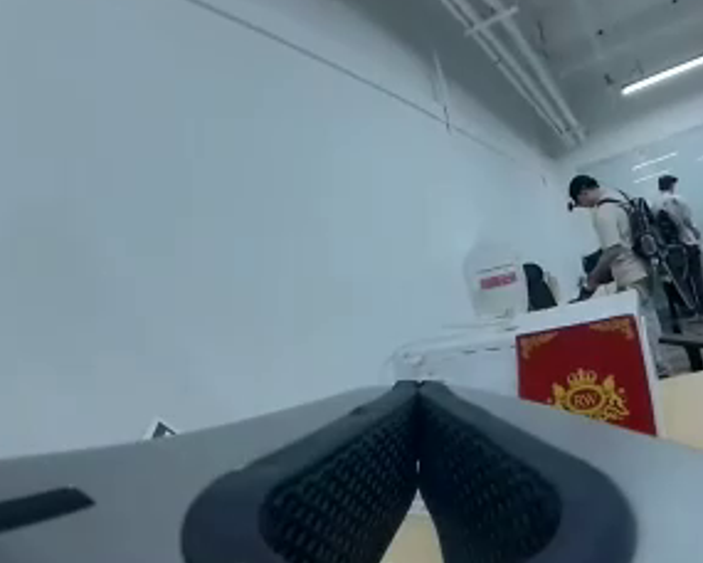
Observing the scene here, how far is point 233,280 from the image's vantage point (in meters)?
1.032

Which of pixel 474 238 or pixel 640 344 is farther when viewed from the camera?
pixel 474 238

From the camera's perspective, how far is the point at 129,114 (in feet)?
2.791

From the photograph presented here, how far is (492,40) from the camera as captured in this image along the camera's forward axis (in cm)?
218.1

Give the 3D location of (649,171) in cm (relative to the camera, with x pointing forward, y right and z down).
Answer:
(403.0, 416.3, -138.4)

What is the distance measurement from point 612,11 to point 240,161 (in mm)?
4778

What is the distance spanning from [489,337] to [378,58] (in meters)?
1.756

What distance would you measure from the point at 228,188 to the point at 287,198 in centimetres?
21.3

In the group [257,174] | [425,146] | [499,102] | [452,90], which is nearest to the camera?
[257,174]

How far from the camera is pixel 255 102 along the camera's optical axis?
1.152 m

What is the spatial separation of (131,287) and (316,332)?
565mm

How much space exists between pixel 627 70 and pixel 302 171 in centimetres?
530.8

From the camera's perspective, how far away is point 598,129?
173.13 inches

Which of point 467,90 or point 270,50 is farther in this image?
point 467,90

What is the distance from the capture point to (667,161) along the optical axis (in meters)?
3.836

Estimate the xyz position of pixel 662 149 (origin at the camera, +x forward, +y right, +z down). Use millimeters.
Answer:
(3840, 4297, -1671)

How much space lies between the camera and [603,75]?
4.084 meters

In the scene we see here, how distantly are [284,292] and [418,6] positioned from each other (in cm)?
255.0

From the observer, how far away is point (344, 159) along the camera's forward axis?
1.441 metres

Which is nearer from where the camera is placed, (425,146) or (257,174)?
(257,174)

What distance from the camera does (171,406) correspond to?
0.861 m

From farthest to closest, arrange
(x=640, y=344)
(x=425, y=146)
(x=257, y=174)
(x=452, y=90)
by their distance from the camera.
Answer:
(x=452, y=90), (x=425, y=146), (x=257, y=174), (x=640, y=344)

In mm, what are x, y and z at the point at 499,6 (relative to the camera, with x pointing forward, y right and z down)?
(1828, 912, -1741)
